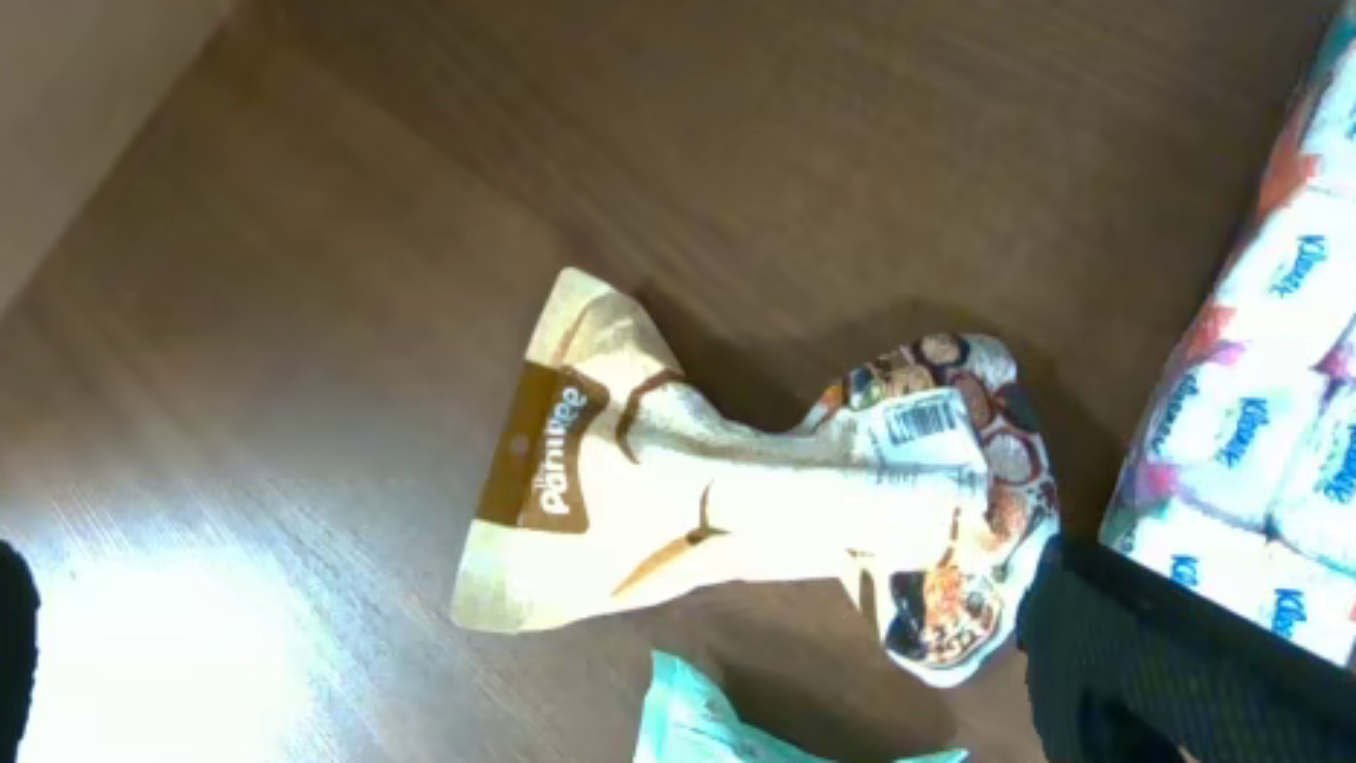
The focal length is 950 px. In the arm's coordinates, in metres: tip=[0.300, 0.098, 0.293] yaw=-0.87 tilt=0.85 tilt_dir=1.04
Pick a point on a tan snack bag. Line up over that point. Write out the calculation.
Tan snack bag: at (651, 503)
Going straight down, the gripper lands at: (827, 589)
Error right in the image ≈ -0.059 m
Error up in the image ≈ 0.030 m
Image right, in the arm's axes = (cos(yaw), sin(yaw)) = (cos(-0.87), sin(-0.87)) = (0.645, -0.764)
Image up, in the arm's axes = (-sin(yaw), cos(yaw)) = (0.764, 0.645)
Move = error right × image right + error up × image up = -0.059 × (0.645, -0.764) + 0.030 × (0.764, 0.645) = (-0.015, 0.064) m
Goal = tip + move = (0.300, 0.098) + (-0.015, 0.064) = (0.285, 0.162) m
Length of the move = √((-0.015)² + 0.064²) = 0.066 m
Lined up before moving (within 0.02 m)? 0.066 ≥ 0.02, so no
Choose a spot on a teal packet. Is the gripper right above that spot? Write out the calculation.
Teal packet: at (683, 712)
Going straight down, the gripper lands at: (827, 589)
Error right in the image ≈ -0.051 m
Error up in the image ≈ -0.043 m
Image right, in the arm's axes = (cos(yaw), sin(yaw)) = (cos(-0.87), sin(-0.87)) = (0.645, -0.764)
Image up, in the arm's axes = (-sin(yaw), cos(yaw)) = (0.764, 0.645)
Move = error right × image right + error up × image up = -0.051 × (0.645, -0.764) + (-0.043) × (0.764, 0.645) = (-0.066, 0.011) m
Goal = tip + move = (0.300, 0.098) + (-0.066, 0.011) = (0.234, 0.109) m
Length of the move = √((-0.066)² + 0.011²) = 0.067 m
Lined up (within 0.02 m)? 0.067 ≥ 0.02, so no
